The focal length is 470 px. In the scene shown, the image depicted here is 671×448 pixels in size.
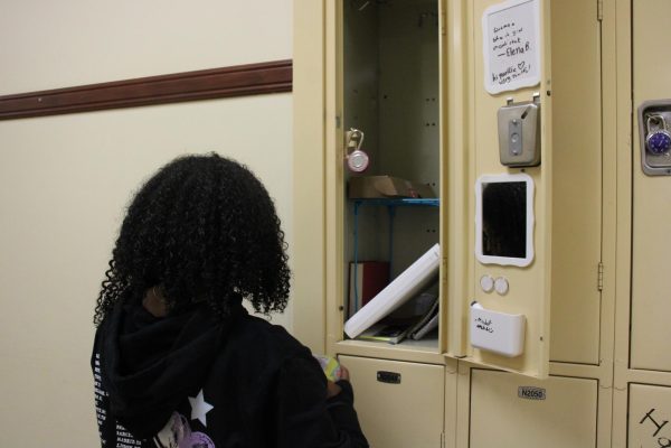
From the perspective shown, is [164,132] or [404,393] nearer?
[404,393]

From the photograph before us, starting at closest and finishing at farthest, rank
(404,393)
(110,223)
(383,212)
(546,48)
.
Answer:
(546,48)
(404,393)
(383,212)
(110,223)

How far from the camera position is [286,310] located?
1.55 m

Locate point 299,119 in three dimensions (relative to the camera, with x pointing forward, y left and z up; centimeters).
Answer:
(126, 10, 28)

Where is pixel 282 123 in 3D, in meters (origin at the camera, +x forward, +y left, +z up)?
(1.56, 0.17, 0.33)

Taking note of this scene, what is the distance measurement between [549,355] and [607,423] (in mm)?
179

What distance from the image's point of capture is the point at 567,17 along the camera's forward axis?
1.06m

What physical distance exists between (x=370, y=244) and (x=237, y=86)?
69 centimetres

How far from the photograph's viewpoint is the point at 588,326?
3.38 feet

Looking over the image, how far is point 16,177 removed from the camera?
2.02 metres

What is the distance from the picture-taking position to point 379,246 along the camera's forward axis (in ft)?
5.05

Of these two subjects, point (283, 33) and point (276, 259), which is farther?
point (283, 33)

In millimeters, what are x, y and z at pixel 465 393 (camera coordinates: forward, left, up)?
(1103, -303, -394)

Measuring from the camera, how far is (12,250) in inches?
80.2

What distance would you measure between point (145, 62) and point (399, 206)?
1085 millimetres

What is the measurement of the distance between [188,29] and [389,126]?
0.80 meters

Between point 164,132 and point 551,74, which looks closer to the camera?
point 551,74

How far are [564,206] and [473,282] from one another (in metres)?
0.26

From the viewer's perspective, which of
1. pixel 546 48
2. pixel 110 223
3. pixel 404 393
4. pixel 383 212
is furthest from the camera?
pixel 110 223

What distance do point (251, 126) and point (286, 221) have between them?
345 millimetres

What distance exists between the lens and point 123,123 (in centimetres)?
179

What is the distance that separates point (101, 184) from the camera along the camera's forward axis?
1.85m

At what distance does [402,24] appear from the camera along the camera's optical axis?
1.55 meters
